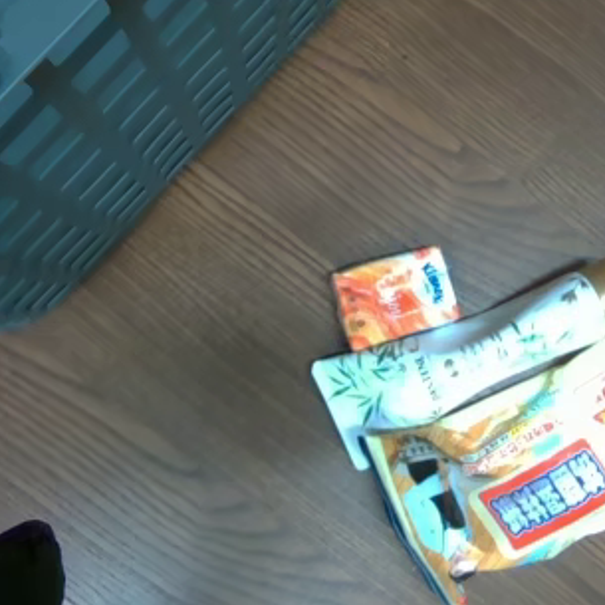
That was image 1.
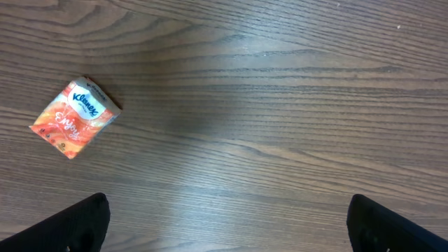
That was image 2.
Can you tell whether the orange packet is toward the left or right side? left
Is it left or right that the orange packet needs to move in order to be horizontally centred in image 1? left
